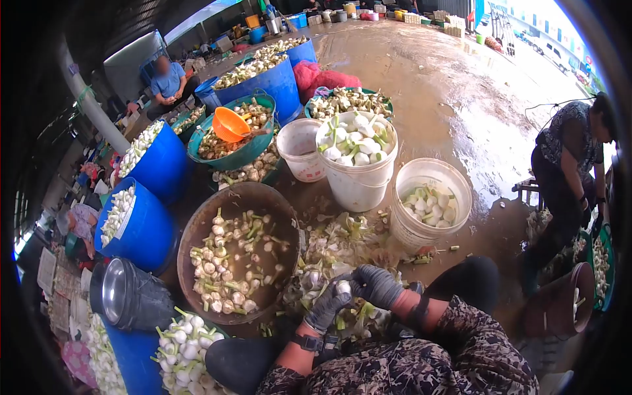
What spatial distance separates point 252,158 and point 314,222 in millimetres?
429

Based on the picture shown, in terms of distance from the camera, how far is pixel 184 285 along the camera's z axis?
2.372 feet

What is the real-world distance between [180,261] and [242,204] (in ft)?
1.459

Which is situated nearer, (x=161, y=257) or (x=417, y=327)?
(x=417, y=327)

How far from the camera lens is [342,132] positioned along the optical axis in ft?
2.268

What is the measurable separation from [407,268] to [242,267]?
724 millimetres

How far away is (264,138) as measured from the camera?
87.3cm

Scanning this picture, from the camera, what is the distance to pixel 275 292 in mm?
768

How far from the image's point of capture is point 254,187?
94.0 centimetres

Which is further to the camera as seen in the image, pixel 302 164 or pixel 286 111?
pixel 286 111

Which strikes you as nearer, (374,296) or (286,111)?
(374,296)

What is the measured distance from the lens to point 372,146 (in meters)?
0.653

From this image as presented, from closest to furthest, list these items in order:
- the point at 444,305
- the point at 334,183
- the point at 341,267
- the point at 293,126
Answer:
the point at 444,305
the point at 341,267
the point at 334,183
the point at 293,126

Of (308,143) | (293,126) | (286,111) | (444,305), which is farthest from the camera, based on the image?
(286,111)

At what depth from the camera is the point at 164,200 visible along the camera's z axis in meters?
1.062

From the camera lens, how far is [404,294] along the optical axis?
36.8 cm

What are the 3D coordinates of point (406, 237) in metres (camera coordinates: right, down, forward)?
(0.322, 0.132, 0.680)

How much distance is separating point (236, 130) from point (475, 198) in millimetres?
1255

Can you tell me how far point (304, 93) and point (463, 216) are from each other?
1.325 meters

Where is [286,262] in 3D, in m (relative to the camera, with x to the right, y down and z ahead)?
(-0.128, 0.255, 0.813)

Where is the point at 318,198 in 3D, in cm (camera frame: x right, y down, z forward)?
(0.7, -1.2, 100.5)

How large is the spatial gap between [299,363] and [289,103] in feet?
4.573

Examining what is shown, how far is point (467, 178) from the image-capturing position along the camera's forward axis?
2.843 feet
